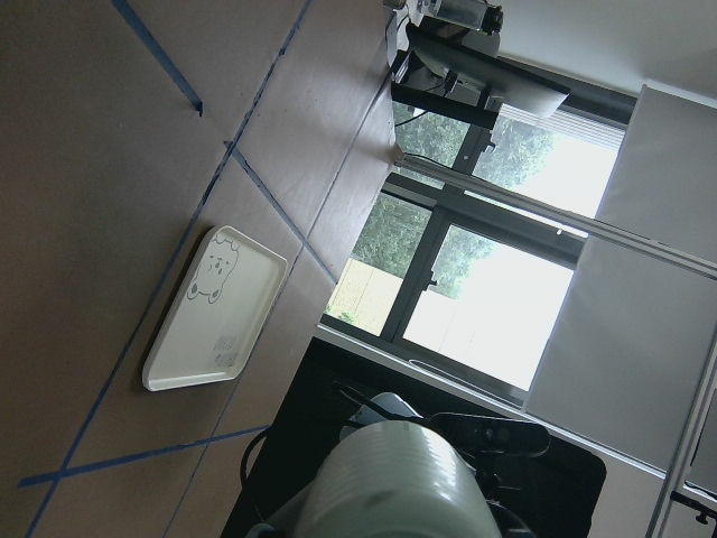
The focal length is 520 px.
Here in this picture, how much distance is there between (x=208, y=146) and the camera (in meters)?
0.561

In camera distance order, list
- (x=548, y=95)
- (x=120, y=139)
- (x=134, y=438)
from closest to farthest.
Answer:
(x=120, y=139), (x=134, y=438), (x=548, y=95)

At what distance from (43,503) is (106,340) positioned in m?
0.180

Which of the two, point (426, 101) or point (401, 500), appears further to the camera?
point (426, 101)

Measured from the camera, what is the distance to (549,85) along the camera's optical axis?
0.986 meters

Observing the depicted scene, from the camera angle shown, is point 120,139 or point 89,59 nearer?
point 89,59

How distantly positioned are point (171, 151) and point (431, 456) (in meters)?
0.434

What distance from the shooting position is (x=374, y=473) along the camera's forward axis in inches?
5.99

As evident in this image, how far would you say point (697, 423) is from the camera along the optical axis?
3.983 feet

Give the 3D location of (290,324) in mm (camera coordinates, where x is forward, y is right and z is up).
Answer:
(1108, -145, -111)

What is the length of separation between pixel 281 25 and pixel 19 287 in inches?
15.75

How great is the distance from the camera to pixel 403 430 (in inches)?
7.19

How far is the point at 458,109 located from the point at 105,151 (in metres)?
0.889

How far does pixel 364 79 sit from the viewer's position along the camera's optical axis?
949 millimetres

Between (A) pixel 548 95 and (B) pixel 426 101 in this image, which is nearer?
(A) pixel 548 95

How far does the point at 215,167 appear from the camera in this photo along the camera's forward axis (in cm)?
59.0

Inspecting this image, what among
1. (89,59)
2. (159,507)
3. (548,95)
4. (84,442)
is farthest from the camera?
(548,95)

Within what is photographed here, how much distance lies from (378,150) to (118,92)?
0.865 metres

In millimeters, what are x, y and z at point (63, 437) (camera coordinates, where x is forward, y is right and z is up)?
(519, -295, -166)

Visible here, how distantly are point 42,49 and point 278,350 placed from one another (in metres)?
0.826

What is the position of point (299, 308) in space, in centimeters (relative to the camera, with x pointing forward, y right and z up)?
(112.7, -12.8, -7.9)

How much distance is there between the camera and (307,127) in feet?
2.581

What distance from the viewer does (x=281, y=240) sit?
0.871 metres
